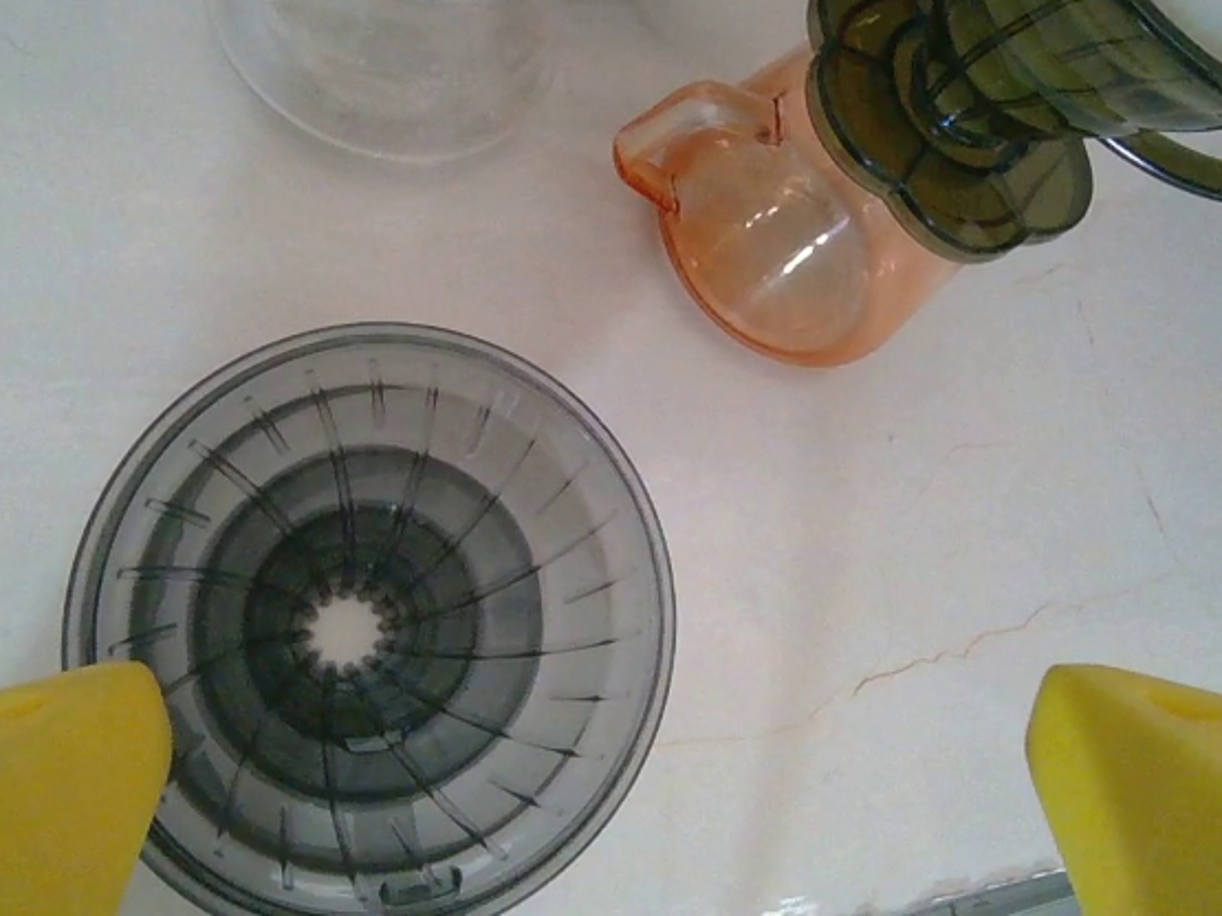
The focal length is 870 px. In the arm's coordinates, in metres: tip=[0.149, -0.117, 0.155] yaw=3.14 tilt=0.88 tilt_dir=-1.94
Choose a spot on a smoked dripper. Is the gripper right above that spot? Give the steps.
Smoked dripper: pixel (366, 608)
Going straight down, the gripper lands at: (393, 708)
Offset right in the picture ≈ -0.004 m
Offset up in the picture ≈ 0.025 m
Picture right, in the arm's axes = (cos(yaw), sin(yaw)) = (cos(3.14), sin(3.14)) = (-1.000, 0.002)
Picture up, in the arm's axes = (-sin(yaw), cos(yaw)) = (-0.002, -1.000)
Move = offset right × picture right + offset up × picture up = -0.004 × (-1.000, 0.002) + 0.025 × (-0.002, -1.000) = (0.004, -0.025) m
Goal = tip + move = (0.149, -0.117) + (0.004, -0.025) = (0.153, -0.142) m
Length of the move = √(0.004² + (-0.025)²) = 0.025 m
Lined up (within 0.02 m)? 0.025 ≥ 0.02, so no
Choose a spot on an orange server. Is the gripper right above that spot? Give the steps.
Orange server: pixel (784, 267)
Going straight down, the gripper lands at: (393, 708)
Offset right in the picture ≈ 0.115 m
Offset up in the picture ≈ 0.131 m
Picture right, in the arm's axes = (cos(yaw), sin(yaw)) = (cos(3.14), sin(3.14)) = (-1.000, 0.002)
Picture up, in the arm's axes = (-sin(yaw), cos(yaw)) = (-0.002, -1.000)
Move = offset right × picture right + offset up × picture up = 0.115 × (-1.000, 0.002) + 0.131 × (-0.002, -1.000) = (-0.115, -0.131) m
Goal = tip + move = (0.149, -0.117) + (-0.115, -0.131) = (0.034, -0.248) m
Length of the move = √((-0.115)² + (-0.131)²) = 0.174 m
Lined up (within 0.02 m)? 0.174 ≥ 0.02, so no
